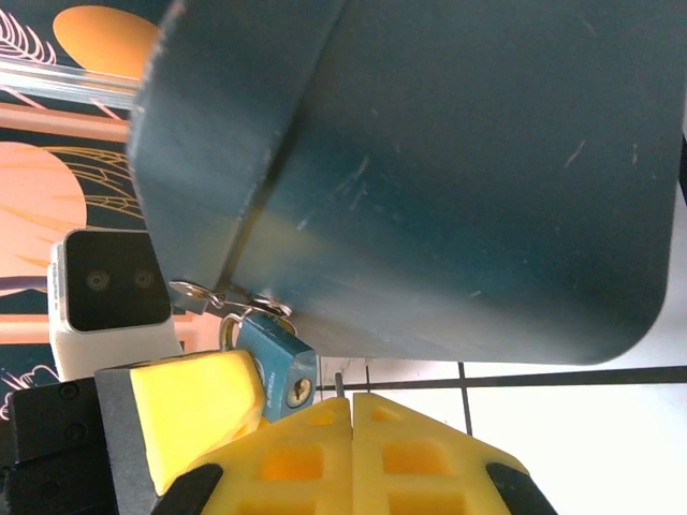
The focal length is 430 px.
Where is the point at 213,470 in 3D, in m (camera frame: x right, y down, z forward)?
(-0.019, 0.031, 0.063)

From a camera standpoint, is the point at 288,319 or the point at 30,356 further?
the point at 30,356

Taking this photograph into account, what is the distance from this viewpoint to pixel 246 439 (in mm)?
72

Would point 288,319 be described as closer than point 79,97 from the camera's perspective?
Yes

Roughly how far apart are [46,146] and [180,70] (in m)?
0.815

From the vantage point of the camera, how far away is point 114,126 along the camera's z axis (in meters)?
0.741

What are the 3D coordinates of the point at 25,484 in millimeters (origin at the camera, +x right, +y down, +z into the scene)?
(-102, 71, 135)

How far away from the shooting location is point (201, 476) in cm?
6.1

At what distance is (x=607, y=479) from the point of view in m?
0.114

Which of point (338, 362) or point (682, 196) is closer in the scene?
point (682, 196)

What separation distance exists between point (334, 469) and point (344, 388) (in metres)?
0.249

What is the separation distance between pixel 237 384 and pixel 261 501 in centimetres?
5.8

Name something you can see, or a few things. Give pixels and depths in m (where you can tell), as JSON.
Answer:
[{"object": "key", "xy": [339, 384], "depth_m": 0.309}, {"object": "silvery hasp", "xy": [215, 295]}, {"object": "small blue padlock", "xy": [275, 368], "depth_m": 0.110}]

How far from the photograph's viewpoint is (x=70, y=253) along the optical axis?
0.541 ft

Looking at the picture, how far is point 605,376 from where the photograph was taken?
0.116 meters

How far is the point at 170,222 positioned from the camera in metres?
0.074

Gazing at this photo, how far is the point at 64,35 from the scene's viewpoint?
2.127 feet

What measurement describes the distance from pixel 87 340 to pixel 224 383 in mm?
90
